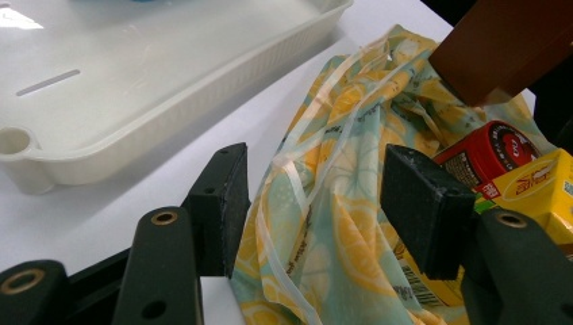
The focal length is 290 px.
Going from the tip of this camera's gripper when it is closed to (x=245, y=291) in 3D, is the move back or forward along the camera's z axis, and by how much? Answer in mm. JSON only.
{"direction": "forward", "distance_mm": 41}

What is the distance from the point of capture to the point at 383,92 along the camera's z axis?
0.16 metres

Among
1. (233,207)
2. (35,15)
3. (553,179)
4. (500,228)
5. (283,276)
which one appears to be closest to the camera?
(500,228)

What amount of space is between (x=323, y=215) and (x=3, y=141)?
5.48 inches

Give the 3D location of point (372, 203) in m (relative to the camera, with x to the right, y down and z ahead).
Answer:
(0.038, 0.018, 0.131)

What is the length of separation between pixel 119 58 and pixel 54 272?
0.612 feet

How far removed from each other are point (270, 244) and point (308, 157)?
0.233 feet

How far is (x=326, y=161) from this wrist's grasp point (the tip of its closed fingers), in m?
0.05

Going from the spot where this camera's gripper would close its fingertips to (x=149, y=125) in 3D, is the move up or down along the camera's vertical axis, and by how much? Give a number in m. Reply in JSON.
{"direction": "up", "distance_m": 0.021}

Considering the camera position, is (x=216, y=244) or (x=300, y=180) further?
(x=300, y=180)

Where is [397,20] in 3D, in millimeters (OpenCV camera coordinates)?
(155, -196, 405)

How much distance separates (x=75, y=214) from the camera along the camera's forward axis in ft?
0.49

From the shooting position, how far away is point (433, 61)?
0.21 meters

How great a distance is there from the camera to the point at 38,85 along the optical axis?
6.72 inches

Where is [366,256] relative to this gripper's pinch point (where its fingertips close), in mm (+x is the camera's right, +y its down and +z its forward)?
(22, 36, 6)

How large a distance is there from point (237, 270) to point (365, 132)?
0.320 feet

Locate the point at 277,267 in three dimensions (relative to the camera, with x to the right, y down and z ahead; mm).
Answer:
(-4, 42, 118)

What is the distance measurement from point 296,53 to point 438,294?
22.6 cm

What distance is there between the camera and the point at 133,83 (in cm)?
19.6

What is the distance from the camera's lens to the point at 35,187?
142mm

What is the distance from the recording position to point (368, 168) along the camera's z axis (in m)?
0.14

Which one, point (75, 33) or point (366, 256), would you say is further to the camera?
point (75, 33)

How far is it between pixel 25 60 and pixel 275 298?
0.20 metres

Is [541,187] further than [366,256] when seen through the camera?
Yes

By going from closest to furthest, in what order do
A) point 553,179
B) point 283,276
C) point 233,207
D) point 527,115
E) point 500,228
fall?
point 500,228, point 233,207, point 283,276, point 553,179, point 527,115

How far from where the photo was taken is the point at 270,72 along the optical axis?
0.841ft

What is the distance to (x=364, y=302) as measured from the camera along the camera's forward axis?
4.38 inches
